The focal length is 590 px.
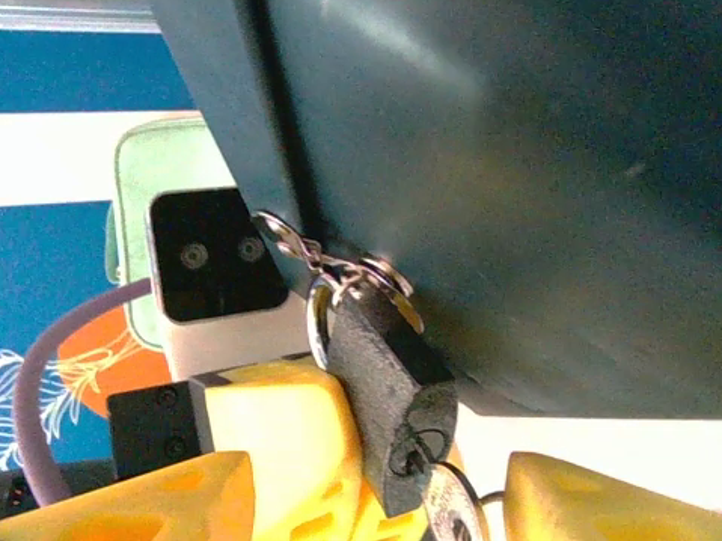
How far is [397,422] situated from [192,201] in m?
0.115

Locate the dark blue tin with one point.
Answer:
(570, 134)

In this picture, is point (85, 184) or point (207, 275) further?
point (85, 184)

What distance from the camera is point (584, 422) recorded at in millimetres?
269

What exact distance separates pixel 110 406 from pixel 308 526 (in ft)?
0.249

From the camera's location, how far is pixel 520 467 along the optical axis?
83mm

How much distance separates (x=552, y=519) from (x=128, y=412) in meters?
0.132

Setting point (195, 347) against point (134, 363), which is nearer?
point (195, 347)

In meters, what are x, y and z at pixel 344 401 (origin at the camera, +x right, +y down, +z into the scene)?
(-0.003, 0.025, 0.111)

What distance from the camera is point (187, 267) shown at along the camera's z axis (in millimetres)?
185

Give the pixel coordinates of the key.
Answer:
(452,519)

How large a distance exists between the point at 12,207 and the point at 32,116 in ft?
0.362

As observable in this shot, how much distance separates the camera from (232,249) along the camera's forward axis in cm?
19.0

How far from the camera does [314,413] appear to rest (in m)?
0.110

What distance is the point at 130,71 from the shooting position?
2.400ft

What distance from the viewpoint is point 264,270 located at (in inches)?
7.61

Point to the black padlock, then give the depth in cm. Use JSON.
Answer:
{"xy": [391, 375], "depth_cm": 10.0}

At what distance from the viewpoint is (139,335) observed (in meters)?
0.635

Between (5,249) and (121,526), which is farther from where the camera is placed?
(5,249)

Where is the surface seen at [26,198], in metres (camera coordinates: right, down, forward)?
(-0.393, -0.085, 0.693)
